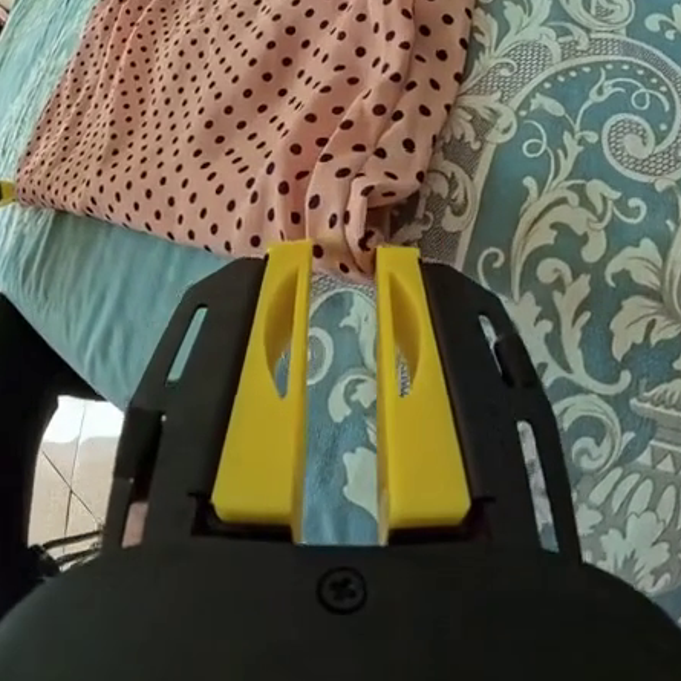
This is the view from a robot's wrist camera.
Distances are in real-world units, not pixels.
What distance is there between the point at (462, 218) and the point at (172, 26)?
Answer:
roughly 453 millimetres
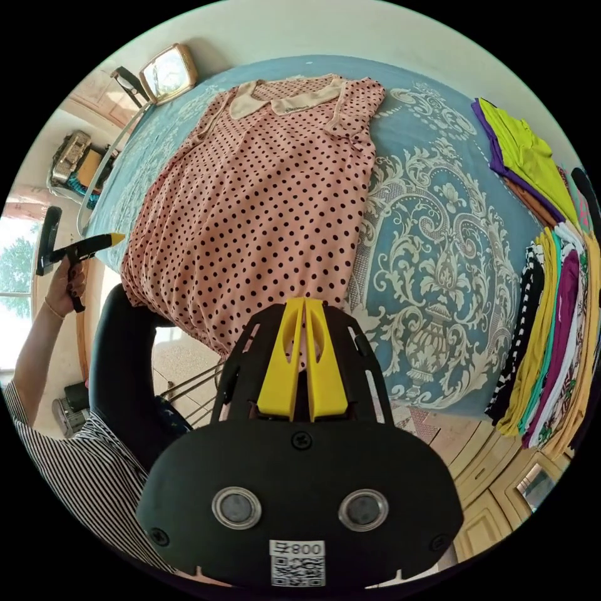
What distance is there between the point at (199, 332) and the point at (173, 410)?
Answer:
roughly 324 millimetres
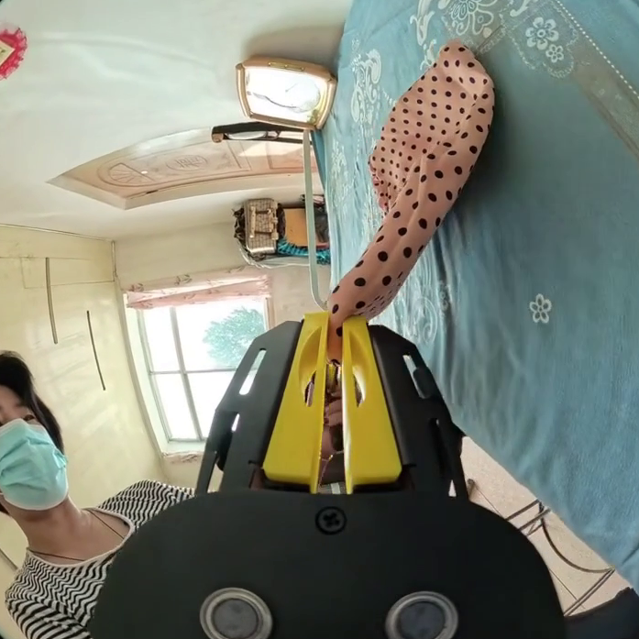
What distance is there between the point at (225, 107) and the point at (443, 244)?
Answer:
roughly 1513 millimetres
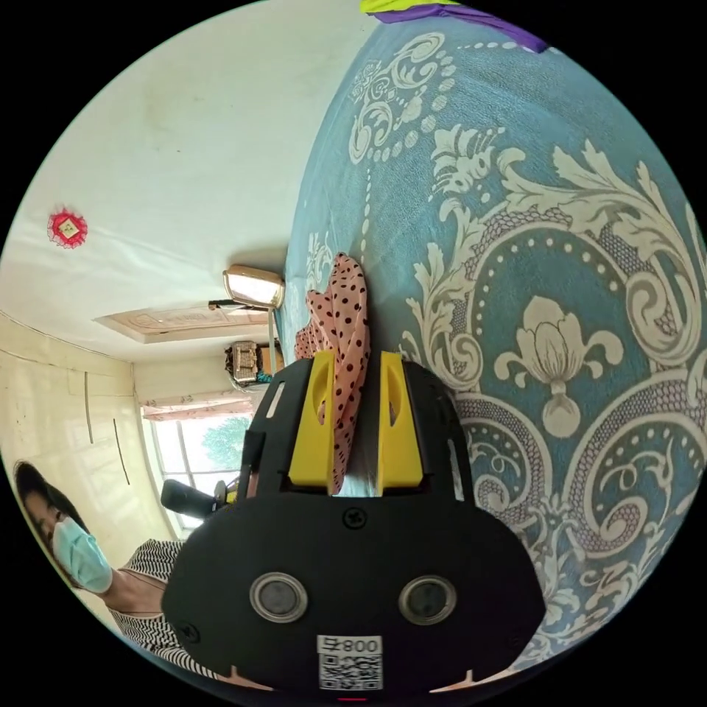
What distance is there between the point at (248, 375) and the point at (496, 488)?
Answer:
roughly 3491 millimetres
